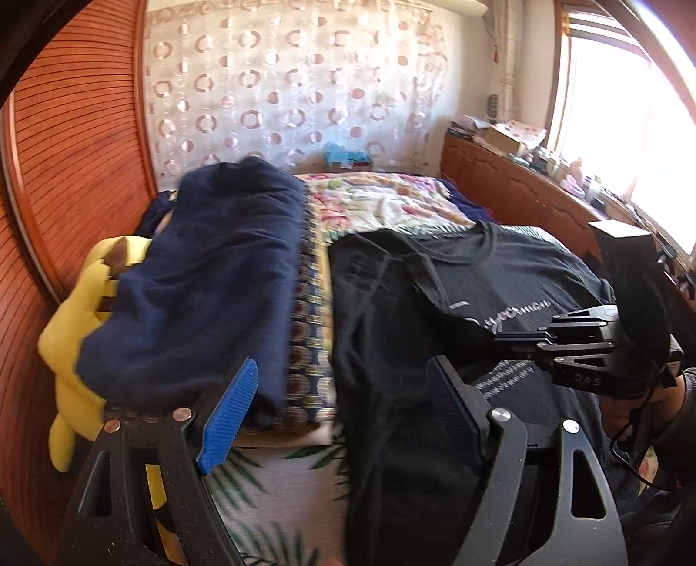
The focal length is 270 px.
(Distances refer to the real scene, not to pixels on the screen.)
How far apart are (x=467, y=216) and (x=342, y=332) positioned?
3.645ft

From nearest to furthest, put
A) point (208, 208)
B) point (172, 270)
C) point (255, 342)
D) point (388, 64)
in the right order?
point (255, 342), point (172, 270), point (208, 208), point (388, 64)

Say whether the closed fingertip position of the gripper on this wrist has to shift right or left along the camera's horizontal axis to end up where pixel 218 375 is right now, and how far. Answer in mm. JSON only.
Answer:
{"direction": "left", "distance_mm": 61}

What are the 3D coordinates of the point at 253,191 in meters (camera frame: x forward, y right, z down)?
(0.248, -0.089, -0.103)

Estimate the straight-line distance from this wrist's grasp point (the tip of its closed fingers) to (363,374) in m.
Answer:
0.09

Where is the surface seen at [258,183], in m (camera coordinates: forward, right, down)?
(0.250, -0.085, -0.113)

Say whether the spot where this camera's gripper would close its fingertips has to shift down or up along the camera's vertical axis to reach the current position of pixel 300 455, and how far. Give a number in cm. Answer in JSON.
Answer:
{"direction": "down", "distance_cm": 7.8}

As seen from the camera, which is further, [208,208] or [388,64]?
[388,64]

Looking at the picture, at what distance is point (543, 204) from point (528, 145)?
52.2 cm

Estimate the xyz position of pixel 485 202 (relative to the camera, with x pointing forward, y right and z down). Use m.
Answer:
(1.664, 1.037, -0.660)

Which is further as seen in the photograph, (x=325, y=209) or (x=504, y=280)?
(x=325, y=209)

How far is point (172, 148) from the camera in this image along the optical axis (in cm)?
143.5

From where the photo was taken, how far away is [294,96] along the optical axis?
1.47 m

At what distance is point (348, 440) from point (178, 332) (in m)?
0.14

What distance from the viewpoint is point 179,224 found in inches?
9.00

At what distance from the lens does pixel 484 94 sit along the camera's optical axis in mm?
1634

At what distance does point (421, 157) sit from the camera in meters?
1.97

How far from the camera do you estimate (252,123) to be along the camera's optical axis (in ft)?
4.98

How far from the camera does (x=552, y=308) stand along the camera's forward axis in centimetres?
29.6

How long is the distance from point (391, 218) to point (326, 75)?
4.340ft

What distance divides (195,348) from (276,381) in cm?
5.2

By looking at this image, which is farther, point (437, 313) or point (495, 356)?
point (437, 313)

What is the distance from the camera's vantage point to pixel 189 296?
0.17 meters

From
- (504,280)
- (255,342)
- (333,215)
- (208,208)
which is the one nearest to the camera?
(255,342)

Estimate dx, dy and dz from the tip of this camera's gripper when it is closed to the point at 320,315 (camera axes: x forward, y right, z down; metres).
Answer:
(0.056, -0.014, -0.020)

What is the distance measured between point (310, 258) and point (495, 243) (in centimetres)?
34.4

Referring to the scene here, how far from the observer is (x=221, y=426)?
73 mm
